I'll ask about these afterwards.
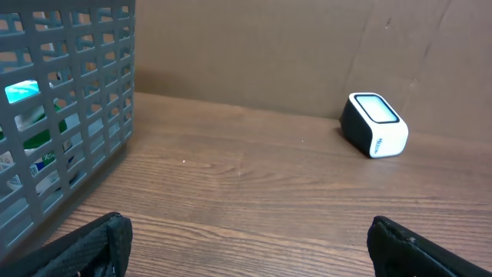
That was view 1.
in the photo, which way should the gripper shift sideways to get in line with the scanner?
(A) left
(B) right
(B)
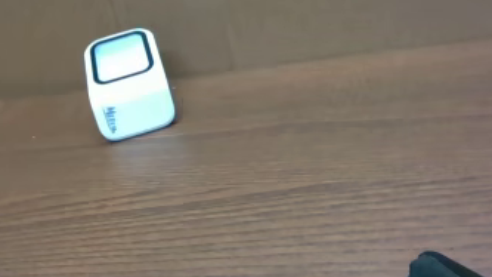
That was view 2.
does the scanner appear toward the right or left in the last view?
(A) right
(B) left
(B)
